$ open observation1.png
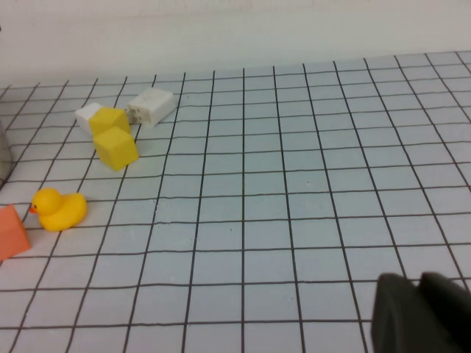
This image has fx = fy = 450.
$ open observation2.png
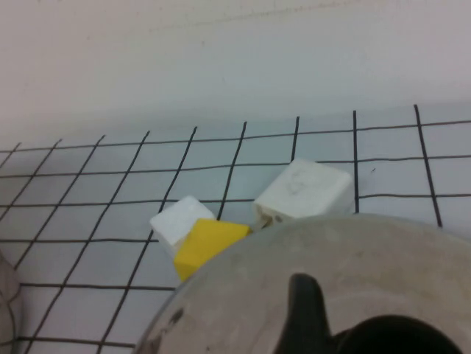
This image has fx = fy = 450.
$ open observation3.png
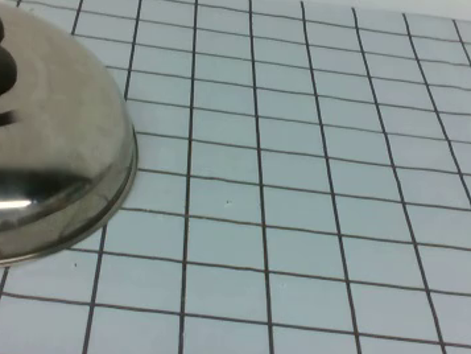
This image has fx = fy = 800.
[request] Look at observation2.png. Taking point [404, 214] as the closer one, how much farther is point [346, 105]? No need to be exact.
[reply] About 0.11 metres.
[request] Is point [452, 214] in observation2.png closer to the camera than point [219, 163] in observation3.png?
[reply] Yep.
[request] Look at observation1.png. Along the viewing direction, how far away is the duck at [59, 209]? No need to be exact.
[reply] About 0.48 metres.
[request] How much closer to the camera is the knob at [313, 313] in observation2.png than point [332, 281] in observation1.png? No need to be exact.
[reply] 0.33 metres.
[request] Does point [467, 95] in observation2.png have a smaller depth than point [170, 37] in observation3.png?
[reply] Yep.
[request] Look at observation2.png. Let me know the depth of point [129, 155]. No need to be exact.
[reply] About 0.45 metres.
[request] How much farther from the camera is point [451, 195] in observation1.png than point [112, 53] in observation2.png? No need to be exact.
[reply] 0.07 metres.
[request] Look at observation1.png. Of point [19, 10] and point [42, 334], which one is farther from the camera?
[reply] Point [19, 10].
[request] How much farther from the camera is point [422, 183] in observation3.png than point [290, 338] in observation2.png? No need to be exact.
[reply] 0.50 metres.
